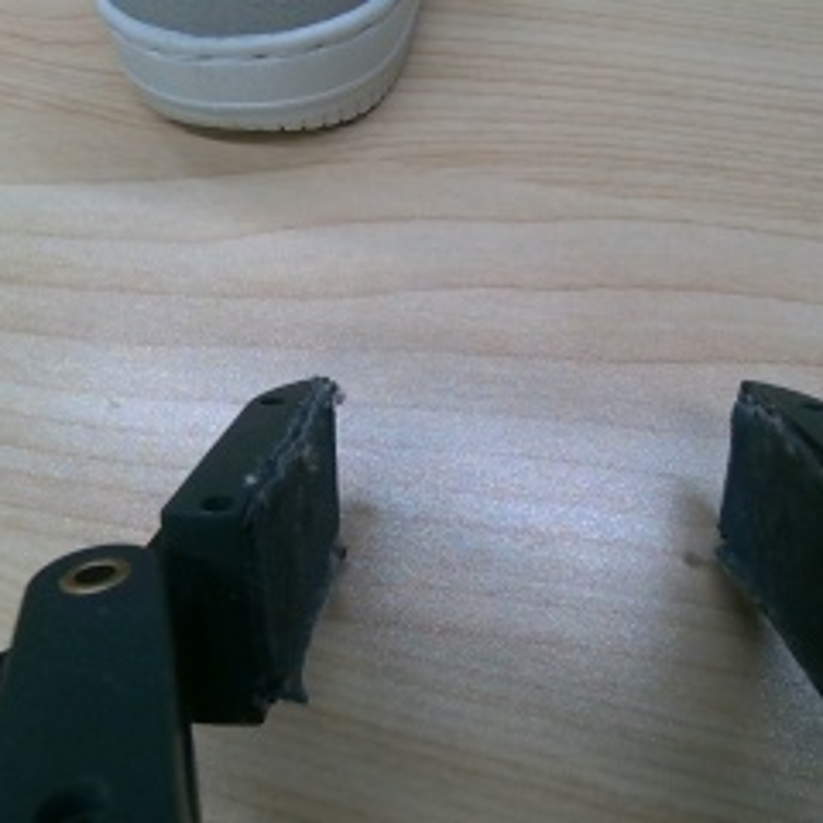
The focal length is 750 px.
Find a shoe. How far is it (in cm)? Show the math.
Pixel: (238, 63)
Edge pixels: (125, 65), (399, 65)
Apparent size = 399 - 125 = 274 px
True size ≈ 5.0 cm
Depth = focal length · true size / apparent size = 750 · 5.0 / 274 = 13.7 cm
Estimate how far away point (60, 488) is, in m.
0.111
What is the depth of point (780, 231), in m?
0.137
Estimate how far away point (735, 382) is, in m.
0.121
